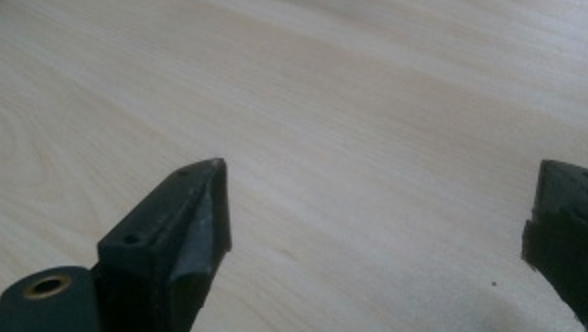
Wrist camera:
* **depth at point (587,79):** 16.2 cm
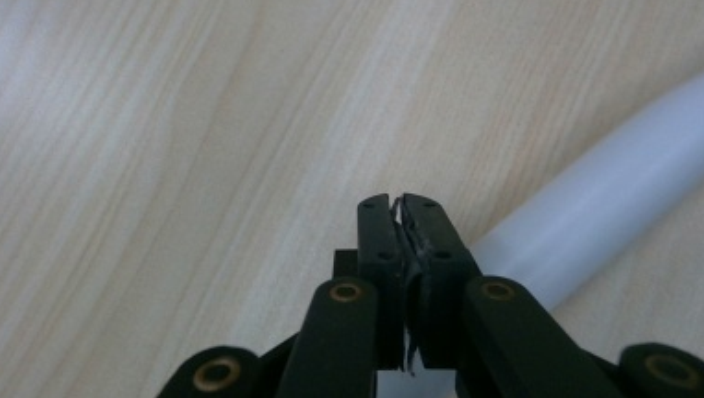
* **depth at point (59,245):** 14.6 cm
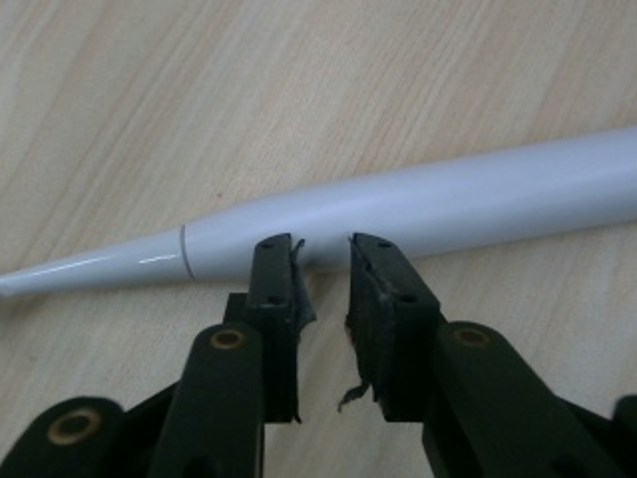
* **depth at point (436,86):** 14.1 cm
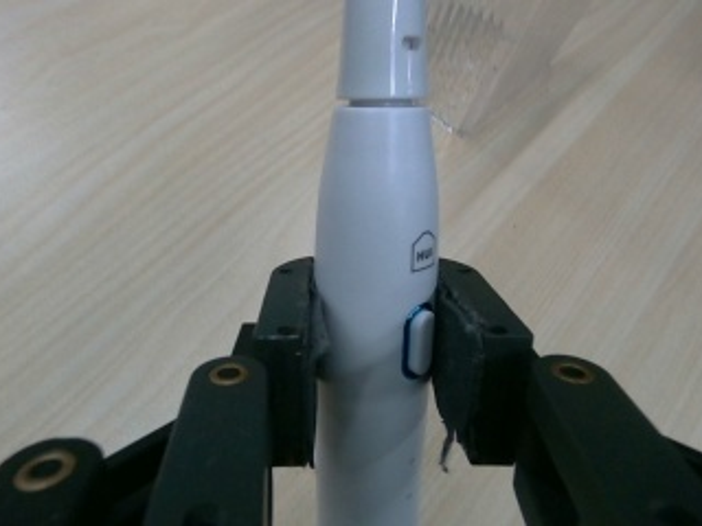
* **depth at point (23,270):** 21.2 cm
